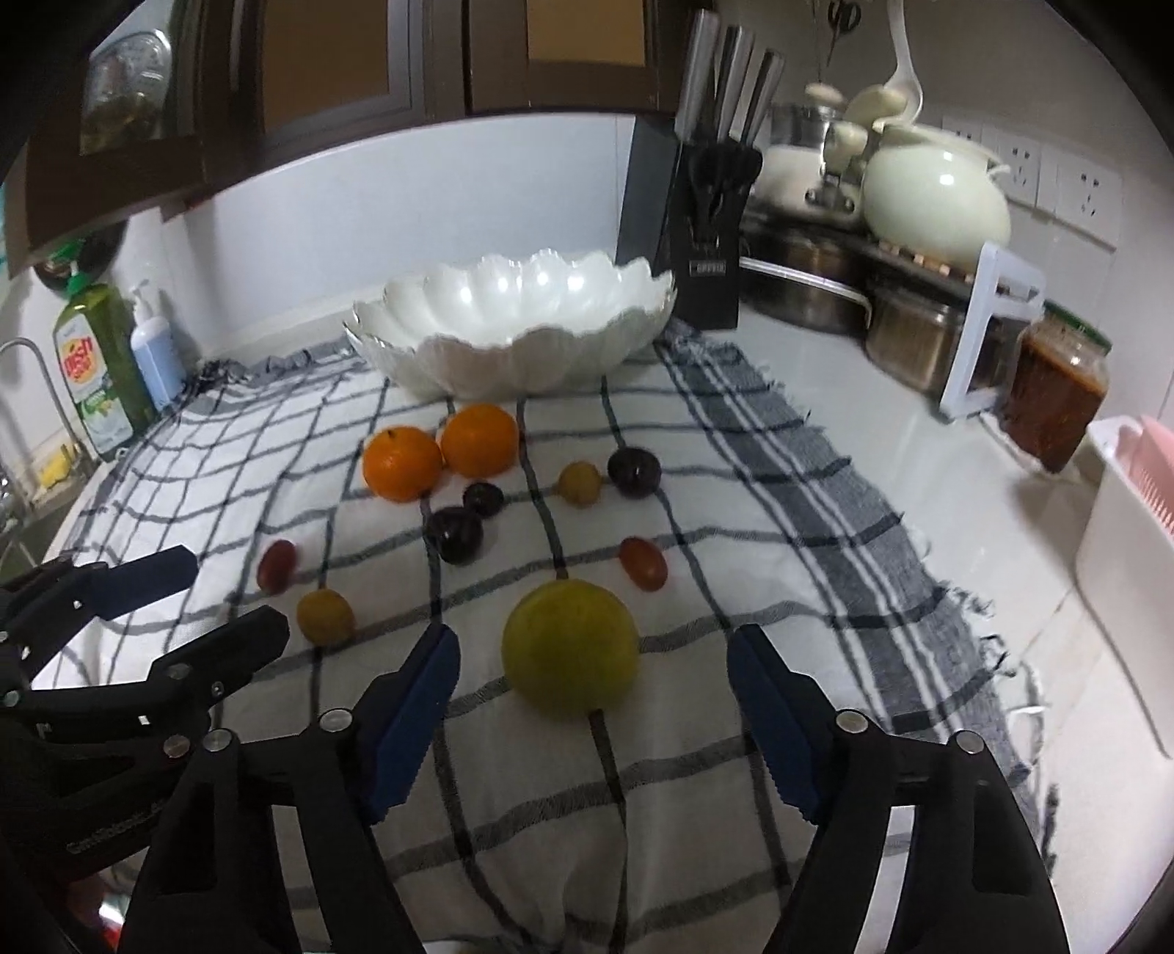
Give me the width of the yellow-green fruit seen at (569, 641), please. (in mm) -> 46 millimetres
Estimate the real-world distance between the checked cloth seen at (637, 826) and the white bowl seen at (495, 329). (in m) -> 0.440 metres
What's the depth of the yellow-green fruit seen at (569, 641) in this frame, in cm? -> 13.8 centimetres
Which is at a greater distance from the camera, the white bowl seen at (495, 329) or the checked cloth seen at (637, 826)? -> the white bowl
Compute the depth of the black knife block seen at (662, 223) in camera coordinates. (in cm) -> 36.7 centimetres
